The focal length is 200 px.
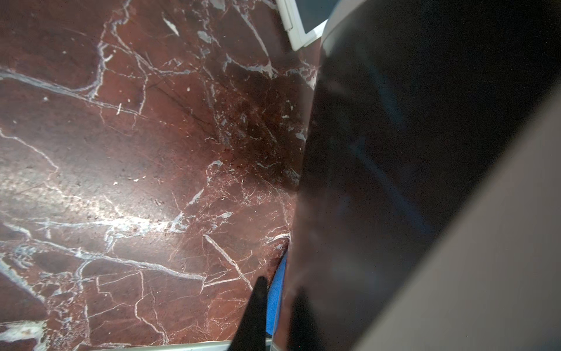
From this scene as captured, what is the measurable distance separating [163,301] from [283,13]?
334 millimetres

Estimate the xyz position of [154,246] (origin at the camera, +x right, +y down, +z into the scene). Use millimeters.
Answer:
(-129, 72, 208)

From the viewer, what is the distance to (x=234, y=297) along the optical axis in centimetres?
28.9

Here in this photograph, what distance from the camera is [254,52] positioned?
0.704ft

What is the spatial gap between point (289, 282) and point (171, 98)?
176mm

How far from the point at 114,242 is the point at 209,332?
0.186 m

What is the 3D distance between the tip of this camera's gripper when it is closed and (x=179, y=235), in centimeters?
16.6

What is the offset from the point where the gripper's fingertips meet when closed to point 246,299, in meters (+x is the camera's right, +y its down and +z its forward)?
(-0.046, 0.131, 0.208)

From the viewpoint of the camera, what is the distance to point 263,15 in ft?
0.688

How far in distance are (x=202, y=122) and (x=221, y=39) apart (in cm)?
7.8

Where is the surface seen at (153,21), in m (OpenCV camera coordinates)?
(-0.101, -0.116, 0.162)

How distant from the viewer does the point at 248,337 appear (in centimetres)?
6.0

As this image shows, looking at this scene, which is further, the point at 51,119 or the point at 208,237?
the point at 208,237

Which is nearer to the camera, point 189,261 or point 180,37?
point 180,37

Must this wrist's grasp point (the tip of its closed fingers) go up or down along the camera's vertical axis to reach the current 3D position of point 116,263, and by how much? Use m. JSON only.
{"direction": "down", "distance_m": 0.032}

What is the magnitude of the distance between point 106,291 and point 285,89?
279 millimetres

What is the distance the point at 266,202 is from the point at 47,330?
235 millimetres

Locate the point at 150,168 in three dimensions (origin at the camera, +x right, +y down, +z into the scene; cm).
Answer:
(-12.0, -0.3, 18.8)

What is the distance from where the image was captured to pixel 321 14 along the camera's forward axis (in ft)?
0.778

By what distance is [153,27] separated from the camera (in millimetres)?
163

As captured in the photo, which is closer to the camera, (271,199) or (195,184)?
(195,184)

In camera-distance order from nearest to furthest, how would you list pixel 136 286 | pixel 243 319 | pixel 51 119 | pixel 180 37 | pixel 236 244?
pixel 243 319
pixel 51 119
pixel 180 37
pixel 136 286
pixel 236 244

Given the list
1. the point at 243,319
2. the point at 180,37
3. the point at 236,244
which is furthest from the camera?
the point at 236,244

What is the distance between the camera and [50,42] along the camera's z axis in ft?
0.446

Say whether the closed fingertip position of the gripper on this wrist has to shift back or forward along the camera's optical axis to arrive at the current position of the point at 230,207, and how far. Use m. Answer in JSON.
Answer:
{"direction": "forward", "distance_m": 0.151}

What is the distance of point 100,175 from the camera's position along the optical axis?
16.9cm

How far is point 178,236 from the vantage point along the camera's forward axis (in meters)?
0.220
